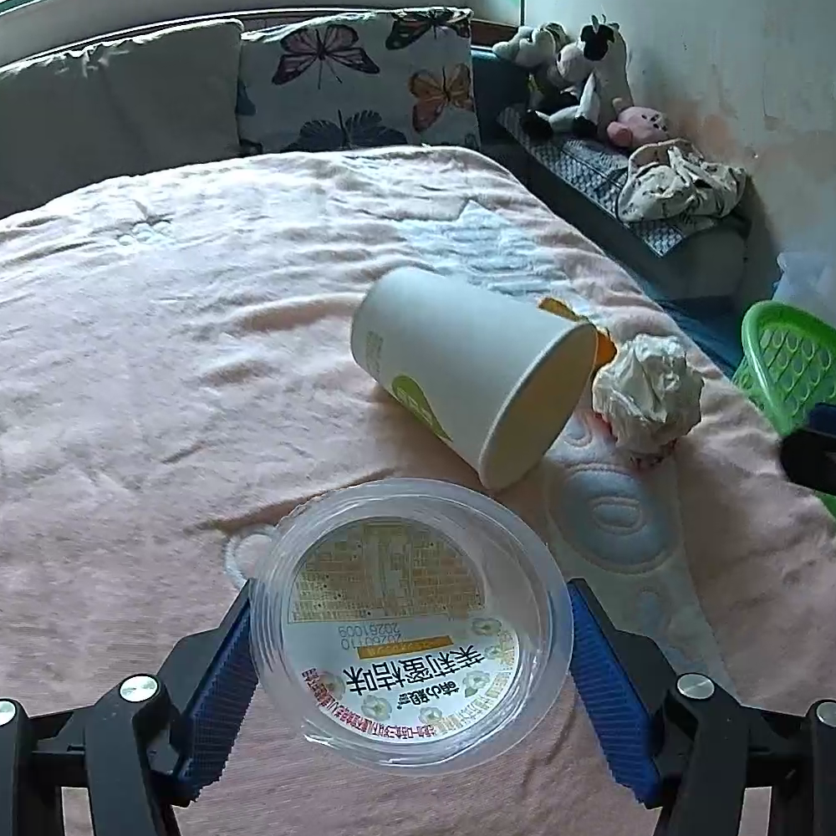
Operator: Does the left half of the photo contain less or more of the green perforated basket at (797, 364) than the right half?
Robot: less
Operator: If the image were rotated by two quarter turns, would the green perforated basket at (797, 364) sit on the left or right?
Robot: left
